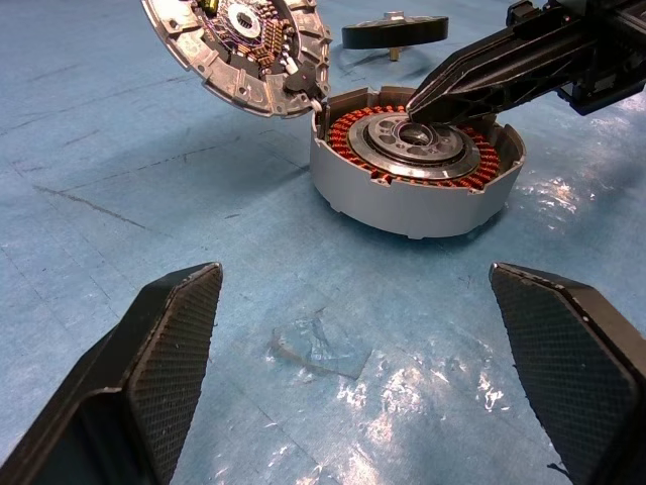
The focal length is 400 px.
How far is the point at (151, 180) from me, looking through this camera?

7.4 inches

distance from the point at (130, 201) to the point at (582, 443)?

7.0 inches

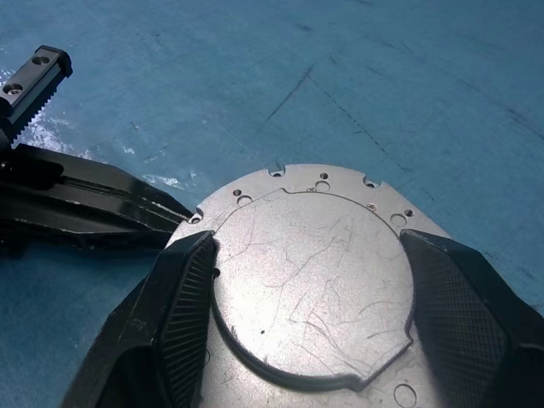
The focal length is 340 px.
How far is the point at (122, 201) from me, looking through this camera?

4.9 inches

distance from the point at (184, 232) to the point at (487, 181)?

6.0 inches

